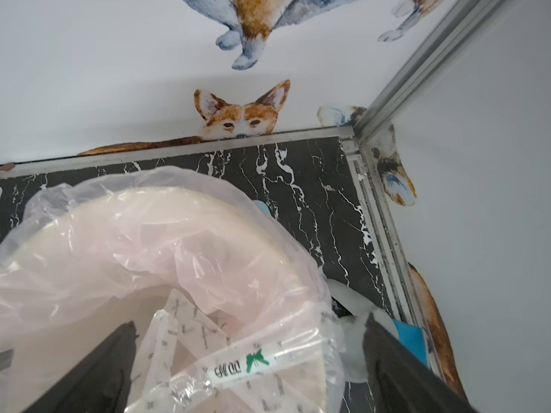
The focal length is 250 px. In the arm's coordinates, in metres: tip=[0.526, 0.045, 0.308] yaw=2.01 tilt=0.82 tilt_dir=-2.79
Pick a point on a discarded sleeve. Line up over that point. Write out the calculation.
Discarded sleeve: at (241, 369)
Spot straight below the gripper: (243, 319)
Gap right in the picture ~ -0.001 m
Gap up in the picture ~ -0.025 m
Picture right, in the arm's axes = (cos(yaw), sin(yaw)) = (cos(2.01), sin(2.01)) = (-0.425, 0.905)
Picture up, in the arm's axes = (-sin(yaw), cos(yaw)) = (-0.905, -0.425)
Move = gap right * picture right + gap up * picture up = -0.001 * (-0.425, 0.905) + (-0.025) * (-0.905, -0.425) = (0.023, 0.010) m
Target = tip + move = (0.526, 0.045) + (0.023, 0.010) = (0.549, 0.055) m
Length of the move = sqrt(0.023**2 + 0.010**2) = 0.025 m
Lined up to begin with (within 0.02 m)? 0.025 >= 0.02, so no
